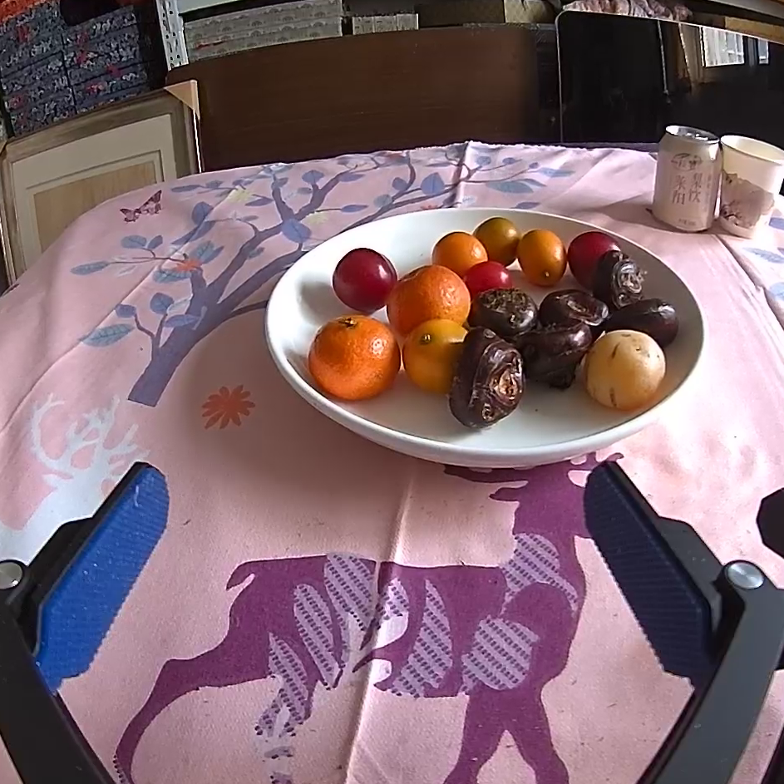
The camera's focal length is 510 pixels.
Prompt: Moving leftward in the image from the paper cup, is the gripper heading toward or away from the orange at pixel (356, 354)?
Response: toward

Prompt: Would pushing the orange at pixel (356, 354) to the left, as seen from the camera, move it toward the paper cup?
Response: no

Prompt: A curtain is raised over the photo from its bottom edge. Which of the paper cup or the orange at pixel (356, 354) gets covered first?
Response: the orange

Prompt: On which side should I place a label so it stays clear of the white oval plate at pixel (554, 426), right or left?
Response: left

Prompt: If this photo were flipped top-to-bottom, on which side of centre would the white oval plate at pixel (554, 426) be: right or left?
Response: right

